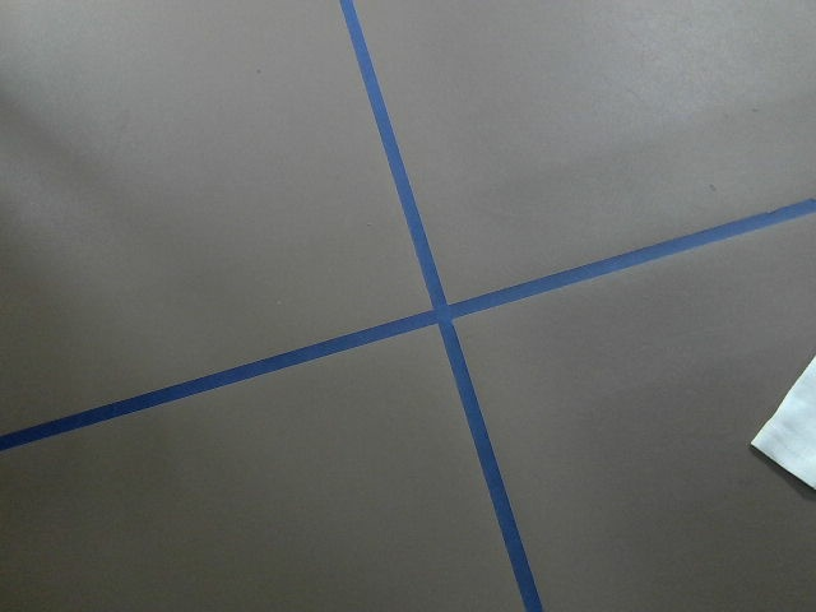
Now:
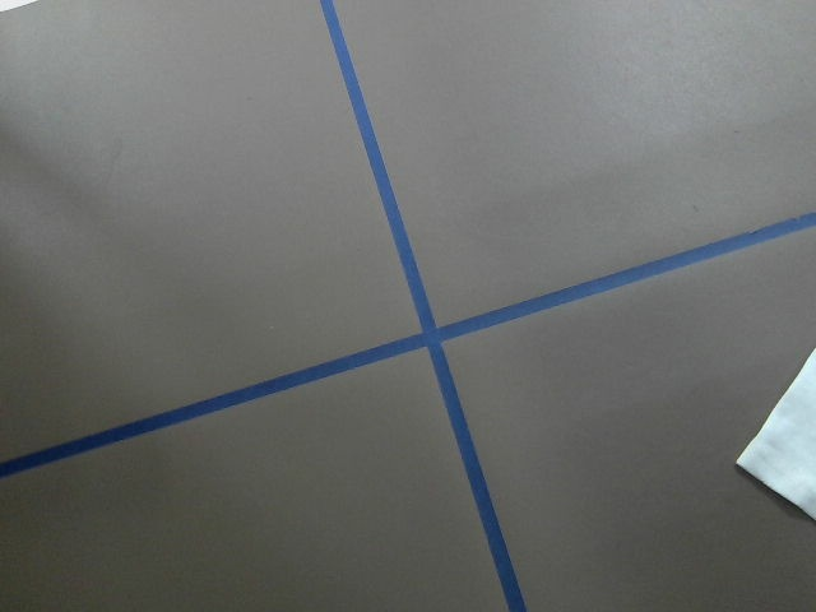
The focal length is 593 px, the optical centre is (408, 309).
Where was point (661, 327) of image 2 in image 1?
[676, 306]
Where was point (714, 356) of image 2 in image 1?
[730, 336]
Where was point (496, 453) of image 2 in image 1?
[507, 431]
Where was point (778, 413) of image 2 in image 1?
[794, 395]
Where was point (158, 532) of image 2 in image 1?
[163, 507]
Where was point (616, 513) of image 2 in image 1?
[628, 493]
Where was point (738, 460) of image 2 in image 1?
[753, 441]
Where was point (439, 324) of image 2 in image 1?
[450, 301]
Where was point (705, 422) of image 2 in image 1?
[720, 403]
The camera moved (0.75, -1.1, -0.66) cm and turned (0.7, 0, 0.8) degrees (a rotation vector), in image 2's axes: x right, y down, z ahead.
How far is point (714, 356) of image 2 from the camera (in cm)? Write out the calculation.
In image 1: (730, 336)
Lens distortion: small
With the camera's turn undone = (730, 336) rotated by (-0.7, 0, -0.8) degrees = (731, 339)
Shift in x = 731 - 714 = 17 px
Pixels from centre = 731 - 408 = 323 px
Depth = (focal length × move right - pixels from centre × move ahead) / shift = (593 × 0.75 - 323 × (-0.66)) / 17 = (444.75 - (-213.18)) / 17 = 657.93 / 17 = 38.7 cm
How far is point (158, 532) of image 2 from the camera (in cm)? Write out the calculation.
In image 1: (163, 507)
Lens distortion: small
With the camera's turn undone = (163, 507) rotated by (-0.7, 0, -0.8) degrees = (165, 519)
Shift in y = 519 - 532 = -13 px
Pixels from centre = 519 - 309 = 210 px
Depth = (focal length × move down - pixels from centre × move ahead) / shift = (593 × (-1.1) - 210 × (-0.66)) / (-13) = (-652.3 - (-138.6)) / (-13) = -513.7 / (-13) = 39.5 cm
